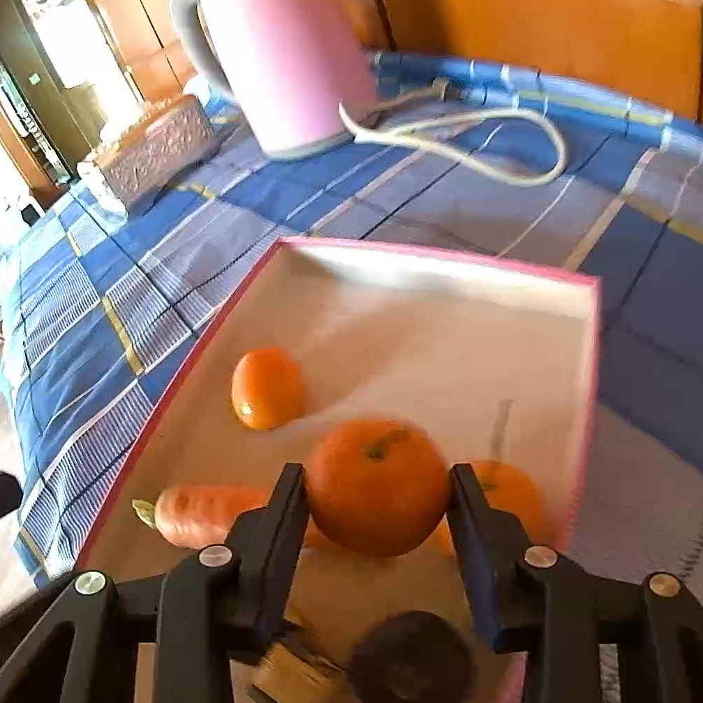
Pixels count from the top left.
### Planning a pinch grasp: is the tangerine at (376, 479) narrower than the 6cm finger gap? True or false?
true

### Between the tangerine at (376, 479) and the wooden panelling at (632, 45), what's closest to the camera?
the tangerine

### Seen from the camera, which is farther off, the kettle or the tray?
the kettle

